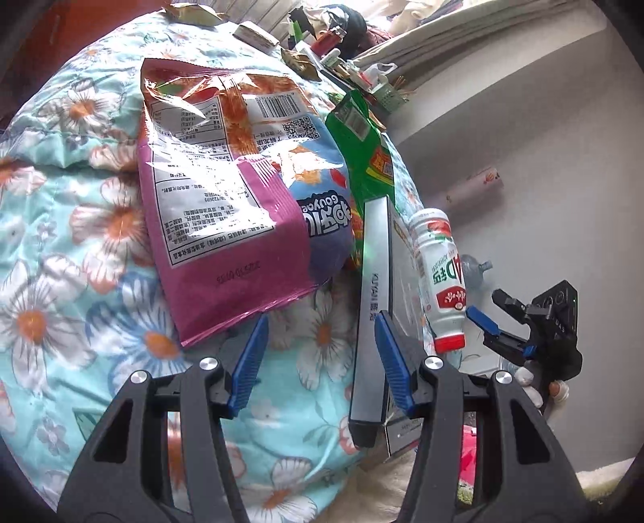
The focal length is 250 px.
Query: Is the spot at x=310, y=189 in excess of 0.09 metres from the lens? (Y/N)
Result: Y
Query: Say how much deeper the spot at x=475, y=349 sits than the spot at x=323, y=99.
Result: Approx. 1.159 metres
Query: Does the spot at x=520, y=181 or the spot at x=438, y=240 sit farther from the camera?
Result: The spot at x=520, y=181
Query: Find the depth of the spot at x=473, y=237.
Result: Approx. 1.554 metres
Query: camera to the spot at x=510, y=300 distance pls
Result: Approx. 0.205 metres
